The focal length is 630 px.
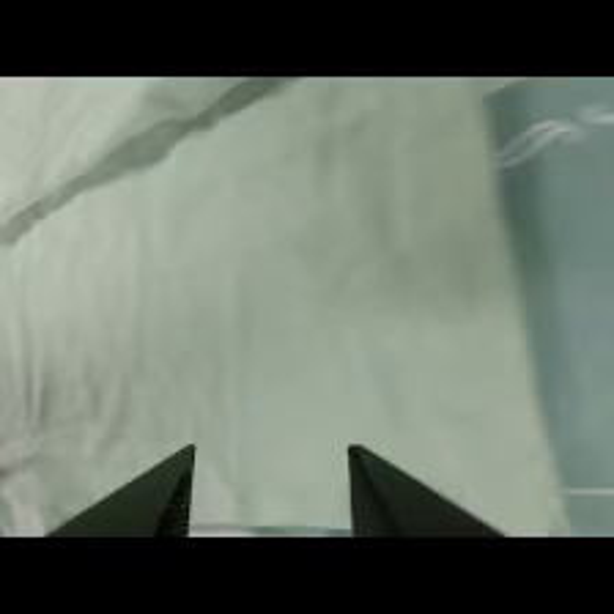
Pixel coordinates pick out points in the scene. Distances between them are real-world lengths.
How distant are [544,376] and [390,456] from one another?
0.079 m

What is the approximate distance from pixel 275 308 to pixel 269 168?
2.51 inches

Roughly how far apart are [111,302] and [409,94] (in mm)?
235

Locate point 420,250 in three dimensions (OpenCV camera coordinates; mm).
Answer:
(57, -34, 234)

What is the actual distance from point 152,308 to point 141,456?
0.108m

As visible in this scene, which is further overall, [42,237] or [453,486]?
[42,237]

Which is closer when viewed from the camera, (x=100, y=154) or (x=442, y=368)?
(x=442, y=368)

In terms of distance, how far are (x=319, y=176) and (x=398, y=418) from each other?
0.105 m

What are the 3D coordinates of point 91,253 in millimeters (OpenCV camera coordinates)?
(-109, -55, 393)

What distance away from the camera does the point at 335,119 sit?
0.808 ft

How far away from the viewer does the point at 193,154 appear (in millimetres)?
309

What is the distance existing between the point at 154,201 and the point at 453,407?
19.3 cm

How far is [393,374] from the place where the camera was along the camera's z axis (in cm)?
25.7

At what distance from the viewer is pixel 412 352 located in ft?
0.814

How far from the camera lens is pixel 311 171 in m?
0.261

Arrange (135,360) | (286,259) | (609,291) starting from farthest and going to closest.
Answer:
(135,360), (286,259), (609,291)

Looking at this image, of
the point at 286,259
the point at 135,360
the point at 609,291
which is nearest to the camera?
the point at 609,291

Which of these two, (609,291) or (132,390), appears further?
(132,390)

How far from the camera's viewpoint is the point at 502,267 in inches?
8.40

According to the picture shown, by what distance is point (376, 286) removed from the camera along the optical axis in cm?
25.2

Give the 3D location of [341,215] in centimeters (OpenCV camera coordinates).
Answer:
(3.0, -5.1, 25.6)

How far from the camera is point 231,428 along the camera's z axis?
34.2 centimetres

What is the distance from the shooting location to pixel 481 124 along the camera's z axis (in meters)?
0.207
